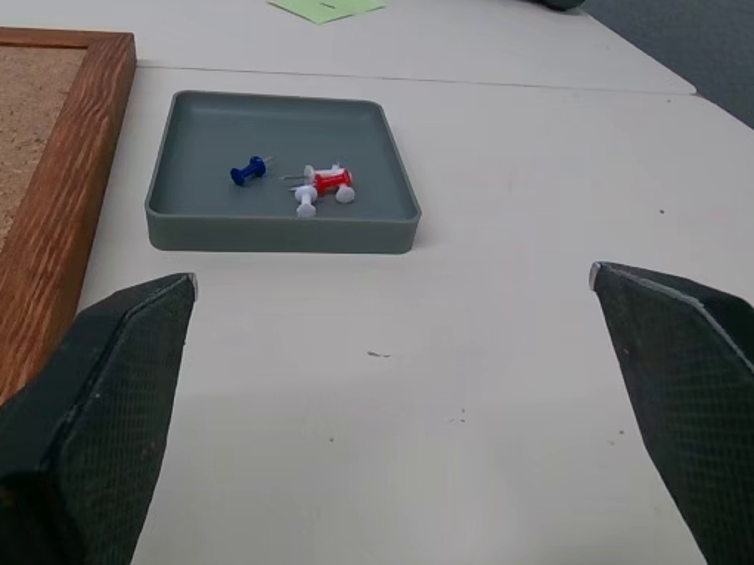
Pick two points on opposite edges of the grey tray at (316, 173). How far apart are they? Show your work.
Real size ≈ 9.4 cm
Endpoints: (156, 170), (407, 175)
Apparent size = √((407 - 156)² + (175 - 170)²) = 251 px
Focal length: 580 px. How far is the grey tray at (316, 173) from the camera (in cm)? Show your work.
Depth = focal length × real size / apparent size = 580 × 9.4 / 251 = 21.7 cm
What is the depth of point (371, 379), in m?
0.159
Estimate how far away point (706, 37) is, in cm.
57.7
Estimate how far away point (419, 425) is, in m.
0.149
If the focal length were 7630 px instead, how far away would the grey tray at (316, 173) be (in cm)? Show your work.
Depth = focal length × real size / apparent size = 7630 × 9.4 / 251 = 285.7 cm
